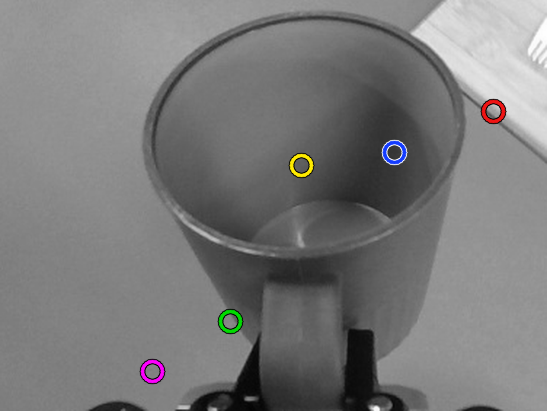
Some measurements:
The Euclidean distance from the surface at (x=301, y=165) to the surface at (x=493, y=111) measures twenty-six centimetres.
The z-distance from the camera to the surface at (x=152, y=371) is forty-three centimetres.
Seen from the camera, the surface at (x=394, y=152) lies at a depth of nineteen centimetres.
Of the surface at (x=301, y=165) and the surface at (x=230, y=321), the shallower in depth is the surface at (x=301, y=165).
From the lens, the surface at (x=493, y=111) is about forty-one centimetres away.
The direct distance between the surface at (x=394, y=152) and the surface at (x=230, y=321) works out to twenty-six centimetres.
